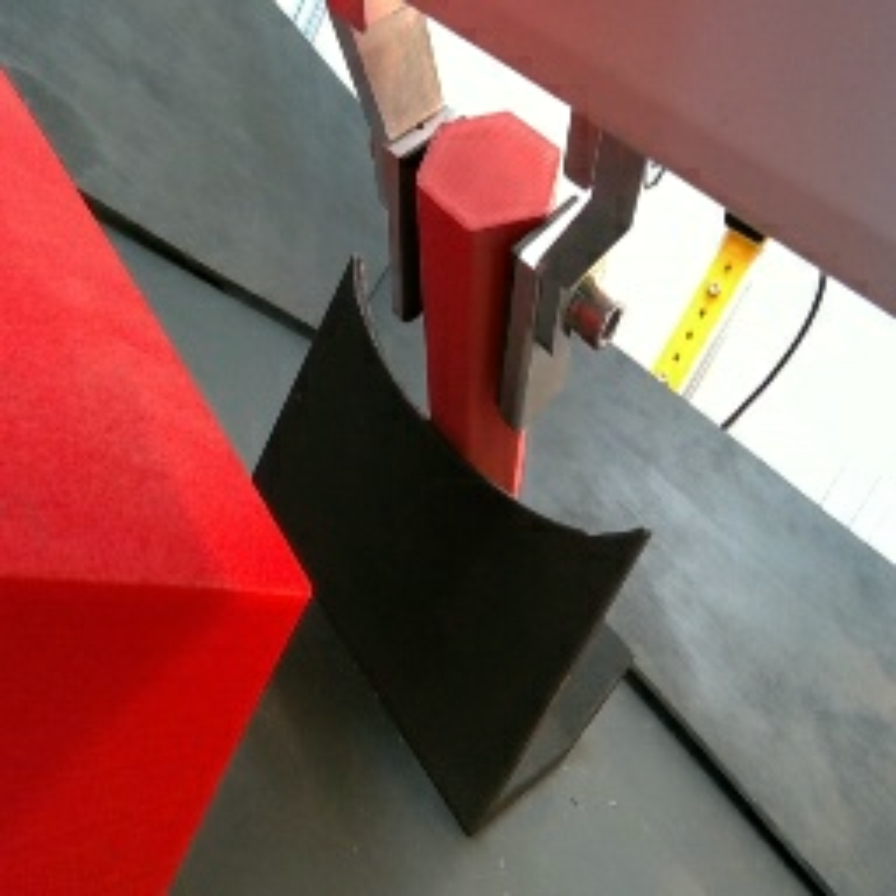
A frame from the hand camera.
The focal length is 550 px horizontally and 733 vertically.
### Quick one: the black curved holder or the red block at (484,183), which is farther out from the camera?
black curved holder

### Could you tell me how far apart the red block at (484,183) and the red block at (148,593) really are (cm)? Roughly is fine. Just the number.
9

